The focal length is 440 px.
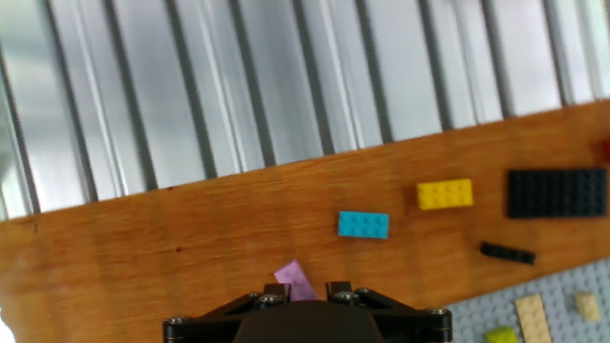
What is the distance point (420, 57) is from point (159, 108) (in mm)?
175

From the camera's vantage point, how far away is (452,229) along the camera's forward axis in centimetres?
29.0

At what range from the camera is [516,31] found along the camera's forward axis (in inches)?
11.27

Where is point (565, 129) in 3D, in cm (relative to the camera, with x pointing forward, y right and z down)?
(28.7, 17.1, -2.7)

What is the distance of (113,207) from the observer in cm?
29.2

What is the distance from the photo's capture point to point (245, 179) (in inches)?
11.45

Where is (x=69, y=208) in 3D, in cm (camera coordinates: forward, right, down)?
(29.3, -15.7, 2.4)

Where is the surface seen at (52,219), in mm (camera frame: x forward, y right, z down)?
(293, -168, 32)

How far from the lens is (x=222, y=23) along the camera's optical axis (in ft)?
0.95

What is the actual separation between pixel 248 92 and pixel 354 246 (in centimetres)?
12.5

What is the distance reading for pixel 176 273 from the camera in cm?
29.3

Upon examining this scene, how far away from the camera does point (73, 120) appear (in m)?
0.29

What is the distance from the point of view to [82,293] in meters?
0.29

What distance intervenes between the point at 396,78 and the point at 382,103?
0.062ft

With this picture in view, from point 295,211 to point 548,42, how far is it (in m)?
0.20

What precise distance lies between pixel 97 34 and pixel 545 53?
0.29 m

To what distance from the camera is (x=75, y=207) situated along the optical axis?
0.960 feet

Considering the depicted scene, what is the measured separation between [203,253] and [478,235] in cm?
18.4
